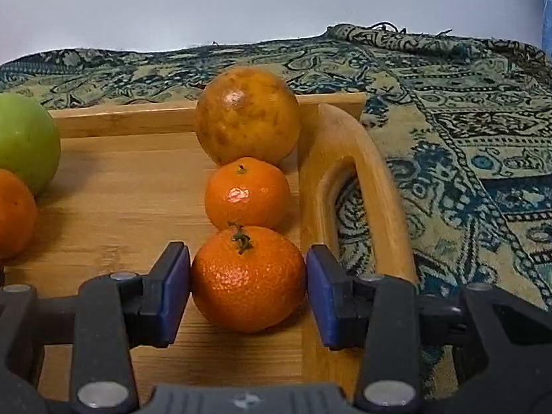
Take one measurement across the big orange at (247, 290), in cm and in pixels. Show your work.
True span ≈ 3.3 cm
Edges: (247, 227), (247, 332)
Apparent span = 332 − 227 = 105 px
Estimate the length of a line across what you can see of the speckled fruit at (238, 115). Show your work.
True span ≈ 5.2 cm
Edges: (195, 115), (300, 116)
Apparent span = √((300 − 195)² + (116 − 115)²) = 105 px
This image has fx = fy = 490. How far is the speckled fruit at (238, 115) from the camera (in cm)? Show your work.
Distance = focal length × true span / apparent span = 490 × 5.2 / 105 = 24.3 cm
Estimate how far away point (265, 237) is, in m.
0.15
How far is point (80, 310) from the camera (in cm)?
8.1
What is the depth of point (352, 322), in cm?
9.7
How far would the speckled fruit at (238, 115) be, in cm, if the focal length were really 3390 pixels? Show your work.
Distance = focal length × true span / apparent span = 3390 × 5.2 / 105 = 167.9 cm
